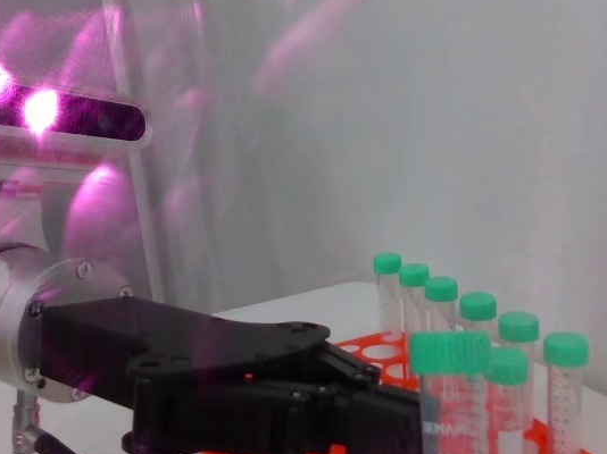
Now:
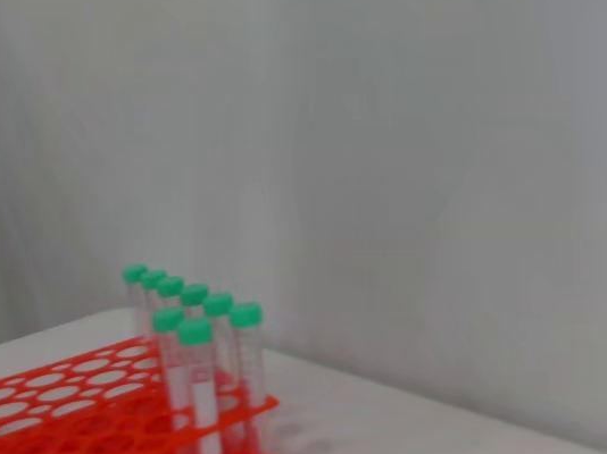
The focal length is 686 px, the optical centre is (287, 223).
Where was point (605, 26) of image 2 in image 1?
out of view
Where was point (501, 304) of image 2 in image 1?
out of view
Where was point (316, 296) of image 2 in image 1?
out of view
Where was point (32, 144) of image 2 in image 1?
[283, 91]
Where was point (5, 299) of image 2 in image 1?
[240, 241]
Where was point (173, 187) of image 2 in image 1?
[440, 154]
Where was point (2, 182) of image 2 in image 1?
[249, 126]
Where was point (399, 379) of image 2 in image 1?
out of view
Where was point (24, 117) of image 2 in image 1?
[278, 62]
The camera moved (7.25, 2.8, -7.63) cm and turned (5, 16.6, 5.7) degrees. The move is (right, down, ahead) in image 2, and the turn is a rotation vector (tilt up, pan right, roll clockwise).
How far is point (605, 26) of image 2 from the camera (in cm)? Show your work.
Same point in image 1: out of view, so can't triangulate
Estimated depth ≈ 42.5 cm
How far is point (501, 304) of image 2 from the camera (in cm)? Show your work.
Same point in image 1: out of view, so can't triangulate
Estimated depth ≈ 51.7 cm
